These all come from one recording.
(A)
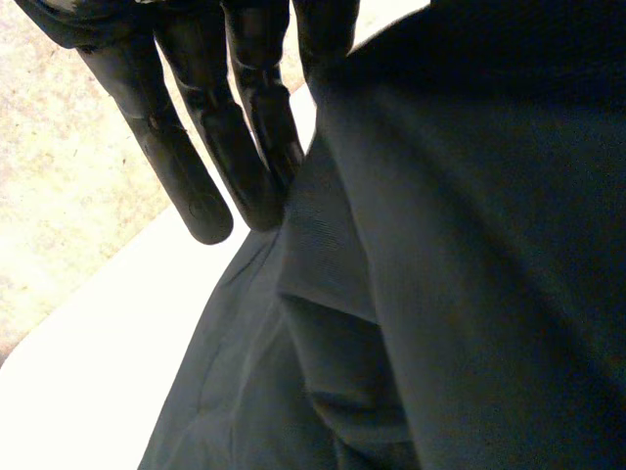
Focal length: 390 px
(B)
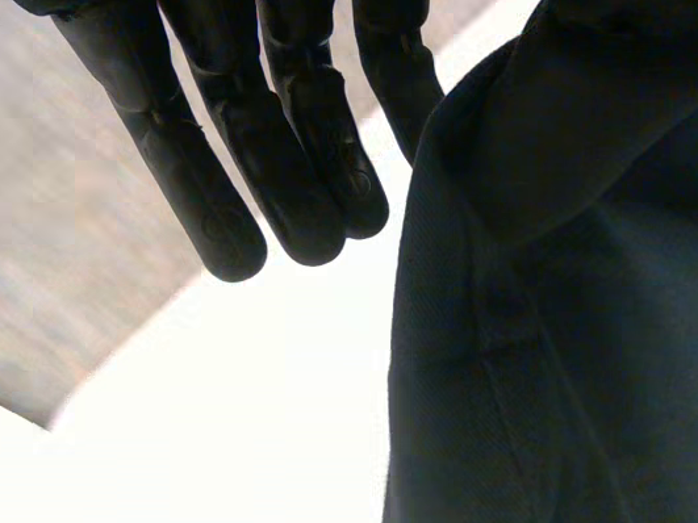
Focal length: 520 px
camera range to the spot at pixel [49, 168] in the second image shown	63.0cm
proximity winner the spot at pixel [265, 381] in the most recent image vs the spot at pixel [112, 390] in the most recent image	the spot at pixel [265, 381] in the most recent image
